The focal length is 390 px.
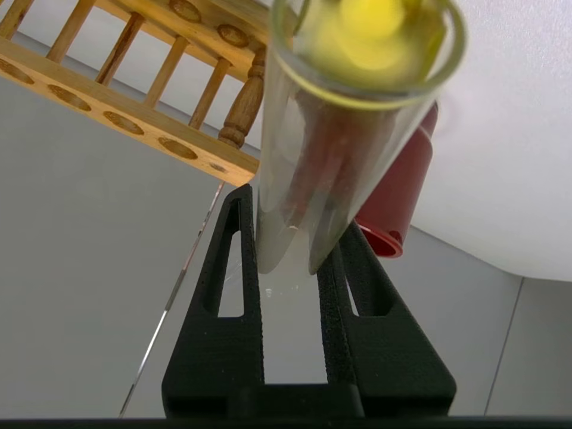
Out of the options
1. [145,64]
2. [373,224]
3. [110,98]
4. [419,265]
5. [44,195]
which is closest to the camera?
[110,98]

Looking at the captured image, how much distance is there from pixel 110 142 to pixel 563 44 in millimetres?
358

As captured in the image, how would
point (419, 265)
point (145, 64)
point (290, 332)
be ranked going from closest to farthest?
point (145, 64) → point (290, 332) → point (419, 265)

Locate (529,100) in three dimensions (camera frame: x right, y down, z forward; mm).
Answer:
(122, -57, 203)

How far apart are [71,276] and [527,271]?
1.694ft

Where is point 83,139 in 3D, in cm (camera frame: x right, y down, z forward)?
(-20.3, -7.6, 36.7)

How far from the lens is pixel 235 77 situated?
0.829 ft

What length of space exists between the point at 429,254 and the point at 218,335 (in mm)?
453

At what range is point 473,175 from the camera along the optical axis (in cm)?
30.1

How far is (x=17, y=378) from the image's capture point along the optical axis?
0.34m

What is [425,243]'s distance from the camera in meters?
0.49

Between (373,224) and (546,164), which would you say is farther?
(546,164)

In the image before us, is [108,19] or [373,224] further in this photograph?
[108,19]

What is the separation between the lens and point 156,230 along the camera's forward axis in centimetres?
38.5

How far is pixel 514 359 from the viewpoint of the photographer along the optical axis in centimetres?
51.9

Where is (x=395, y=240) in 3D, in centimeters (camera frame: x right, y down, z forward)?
(5.7, 1.3, 20.7)

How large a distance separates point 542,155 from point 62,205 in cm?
39.1

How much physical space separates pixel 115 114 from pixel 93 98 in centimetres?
2.4

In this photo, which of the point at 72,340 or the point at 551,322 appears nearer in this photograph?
the point at 72,340

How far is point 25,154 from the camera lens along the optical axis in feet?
1.15

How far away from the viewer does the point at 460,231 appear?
0.43 m

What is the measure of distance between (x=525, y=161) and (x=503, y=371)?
0.37m

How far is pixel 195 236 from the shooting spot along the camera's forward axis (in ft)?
1.30
